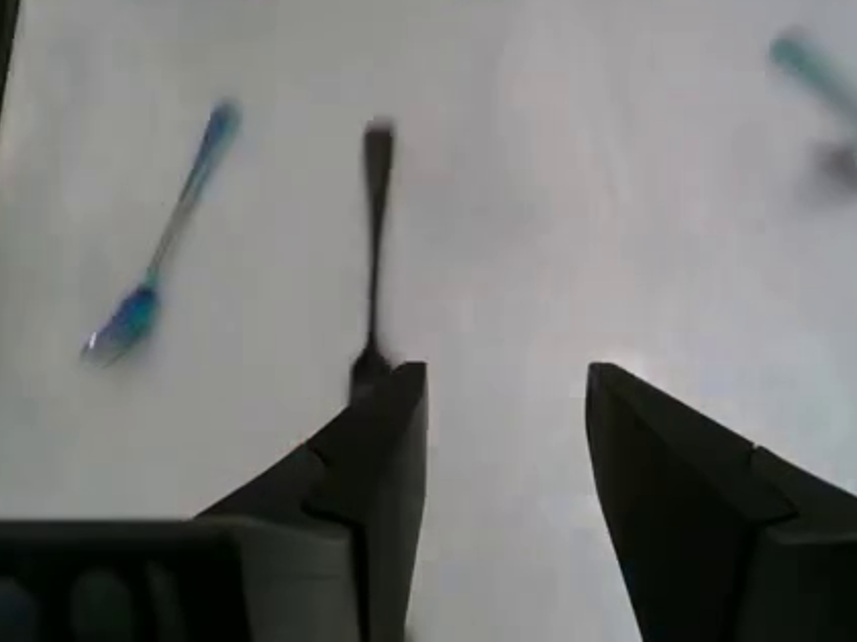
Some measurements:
Operator: left or right of the jaws: the black fork at (374, 257)
Robot: Left, judging by the image.
Operator: Determine the axial distance between the fingertips and the black fork at (374, 257).
Robot: I'd say 0.265 m.
